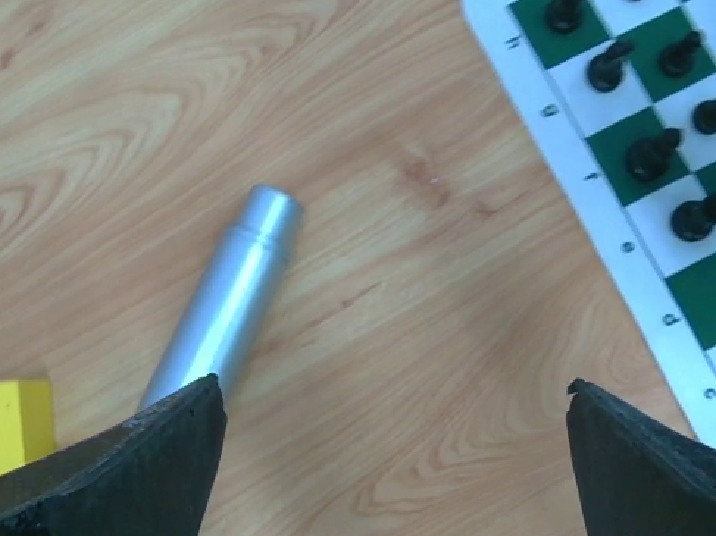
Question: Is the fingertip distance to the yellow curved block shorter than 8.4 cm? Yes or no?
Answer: no

